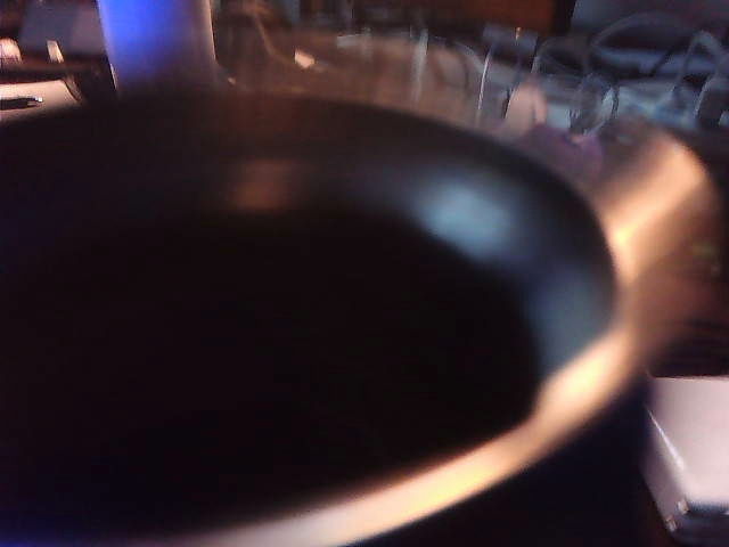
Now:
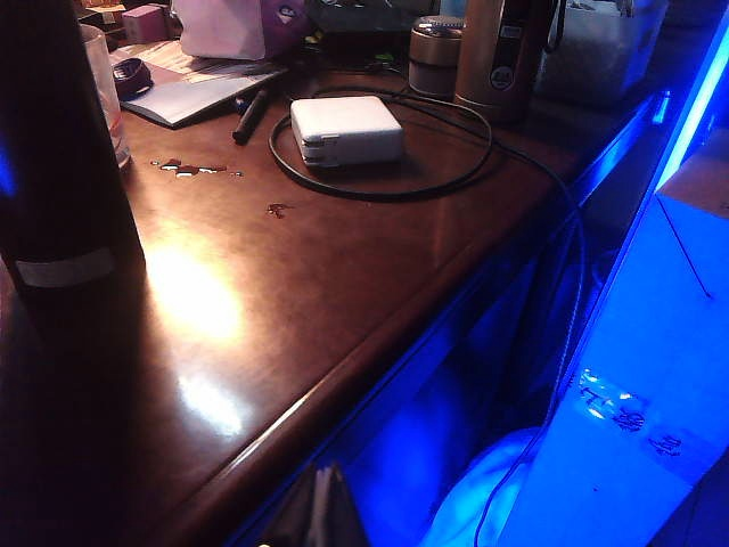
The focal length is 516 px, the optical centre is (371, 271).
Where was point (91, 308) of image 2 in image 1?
out of view
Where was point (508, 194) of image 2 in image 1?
out of view
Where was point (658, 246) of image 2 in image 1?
out of view
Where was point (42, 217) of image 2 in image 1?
out of view
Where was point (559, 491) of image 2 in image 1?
out of view
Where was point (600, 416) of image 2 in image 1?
out of view
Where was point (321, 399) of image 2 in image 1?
out of view
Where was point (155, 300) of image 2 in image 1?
out of view
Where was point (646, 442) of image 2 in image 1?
out of view
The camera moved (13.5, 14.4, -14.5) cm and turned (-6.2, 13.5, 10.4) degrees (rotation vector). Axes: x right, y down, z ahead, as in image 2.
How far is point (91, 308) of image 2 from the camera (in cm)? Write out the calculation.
Same point in image 1: out of view, so can't triangulate
Estimated depth: about 26.8 cm
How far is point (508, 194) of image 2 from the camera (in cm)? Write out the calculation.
Same point in image 1: out of view, so can't triangulate
Estimated depth: about 38.5 cm
